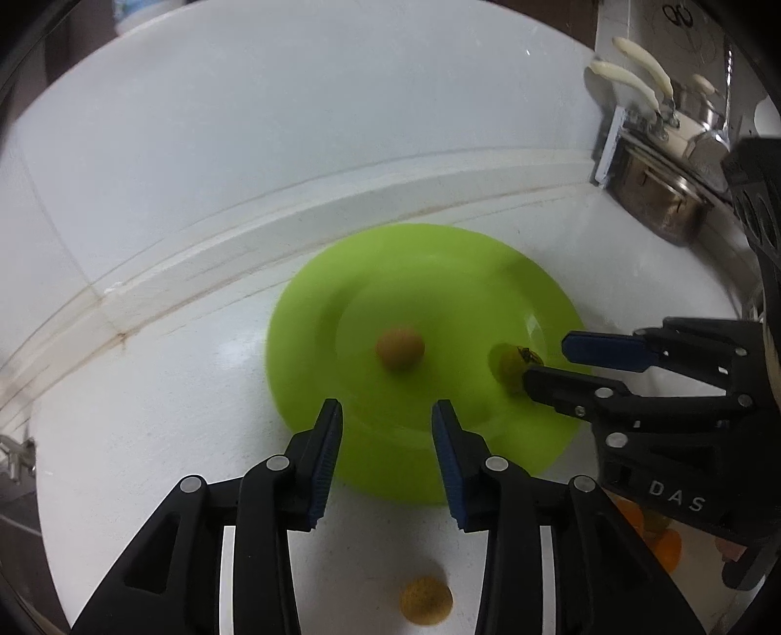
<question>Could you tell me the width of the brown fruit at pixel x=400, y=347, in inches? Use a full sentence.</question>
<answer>To fit around the brown fruit at pixel x=400, y=347, the fingers should spread 1.1 inches.</answer>
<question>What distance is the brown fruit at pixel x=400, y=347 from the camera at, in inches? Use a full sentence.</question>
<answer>The range from the camera to the brown fruit at pixel x=400, y=347 is 6.9 inches.</answer>
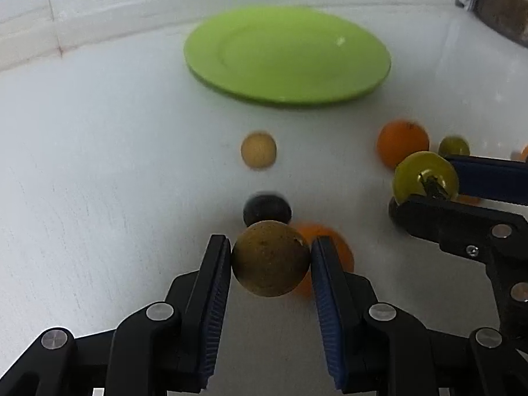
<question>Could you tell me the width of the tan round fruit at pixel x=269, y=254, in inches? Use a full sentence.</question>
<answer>To fit around the tan round fruit at pixel x=269, y=254, the fingers should spread 1.0 inches.</answer>
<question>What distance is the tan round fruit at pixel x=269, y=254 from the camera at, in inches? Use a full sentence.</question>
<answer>The range from the camera to the tan round fruit at pixel x=269, y=254 is 4.3 inches.</answer>
